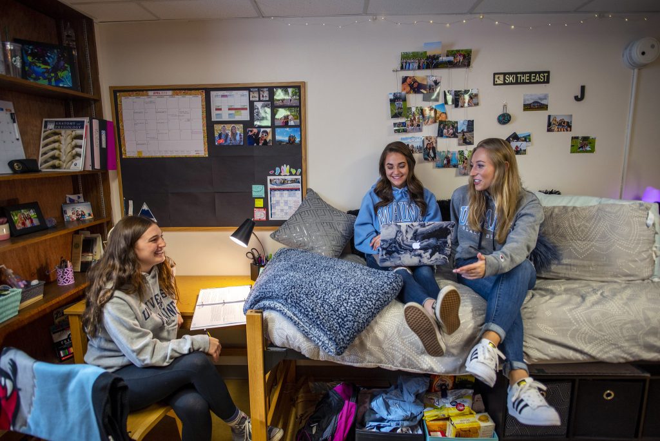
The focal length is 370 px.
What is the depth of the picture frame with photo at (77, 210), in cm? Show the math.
Endpoints: (62, 213), (92, 211)
Physical size ≈ 18.2 cm
Size in the image = √((92 - 62)² + (213 - 211)²) = 30 px
Distance = focal length × physical size / size in the image = 370 × 18.2 / 30 = 224.5 cm
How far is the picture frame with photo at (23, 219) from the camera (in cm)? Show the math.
Endpoints: (8, 222), (42, 212)
Physical size ≈ 18.0 cm
Size in the image = √((42 - 8)² + (222 - 212)²) = 35 px
Distance = focal length × physical size / size in the image = 370 × 18.0 / 35 = 190.3 cm
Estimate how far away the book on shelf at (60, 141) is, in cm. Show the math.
Endpoints: (63, 118), (63, 171)
Physical size ≈ 30.0 cm
Size in the image = 171 - 118 = 53 px
Distance = focal length × physical size / size in the image = 370 × 30.0 / 53 = 209.4 cm
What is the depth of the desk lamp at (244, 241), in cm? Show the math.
Endpoints: (248, 218), (254, 280)
Physical size ≈ 34.9 cm
Size in the image = √((254 - 248)² + (280 - 218)²) = 62 px
Distance = focal length × physical size / size in the image = 370 × 34.9 / 62 = 208.3 cm
